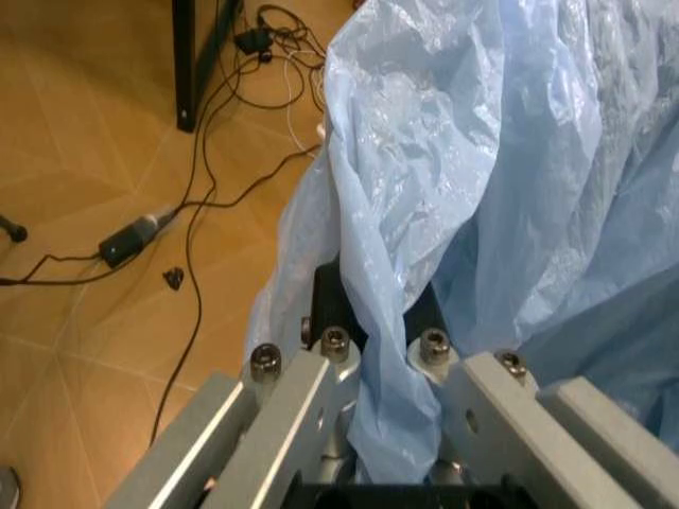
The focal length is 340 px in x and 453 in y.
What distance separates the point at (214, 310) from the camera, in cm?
about 93.4 cm
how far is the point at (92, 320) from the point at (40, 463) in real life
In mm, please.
about 243 mm
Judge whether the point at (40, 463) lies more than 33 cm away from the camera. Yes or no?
yes
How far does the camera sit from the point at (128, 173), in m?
about 1.052 m
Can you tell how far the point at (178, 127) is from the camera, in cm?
about 118.8 cm
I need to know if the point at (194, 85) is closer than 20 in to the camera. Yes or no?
no
